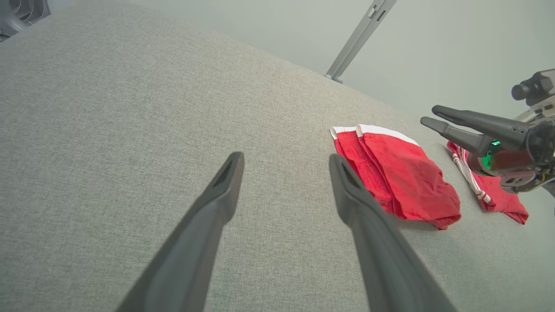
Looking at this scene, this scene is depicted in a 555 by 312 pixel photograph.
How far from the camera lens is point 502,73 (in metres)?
0.739

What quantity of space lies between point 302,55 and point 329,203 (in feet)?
1.938

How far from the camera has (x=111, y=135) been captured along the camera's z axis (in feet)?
0.666

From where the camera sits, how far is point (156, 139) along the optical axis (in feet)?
0.717

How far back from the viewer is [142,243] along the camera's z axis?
0.552 ft

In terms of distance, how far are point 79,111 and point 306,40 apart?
2.073 feet

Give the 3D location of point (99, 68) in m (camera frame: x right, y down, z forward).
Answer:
(-0.213, -0.095, 0.244)

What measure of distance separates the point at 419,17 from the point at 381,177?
0.632m

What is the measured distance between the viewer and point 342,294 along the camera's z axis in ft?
0.702

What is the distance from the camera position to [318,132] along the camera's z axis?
12.75 inches

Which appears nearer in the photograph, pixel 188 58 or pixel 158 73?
pixel 158 73

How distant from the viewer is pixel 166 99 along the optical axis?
9.91 inches

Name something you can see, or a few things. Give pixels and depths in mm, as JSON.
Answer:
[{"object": "garment", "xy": [403, 177], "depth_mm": 280}]

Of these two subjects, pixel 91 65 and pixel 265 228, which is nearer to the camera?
pixel 265 228

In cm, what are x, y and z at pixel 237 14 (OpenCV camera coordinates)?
(-11.6, -39.2, 61.3)

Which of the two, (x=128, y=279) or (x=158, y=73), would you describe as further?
(x=158, y=73)

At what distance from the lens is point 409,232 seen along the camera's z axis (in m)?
0.283

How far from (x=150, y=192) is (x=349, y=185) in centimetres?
18.0
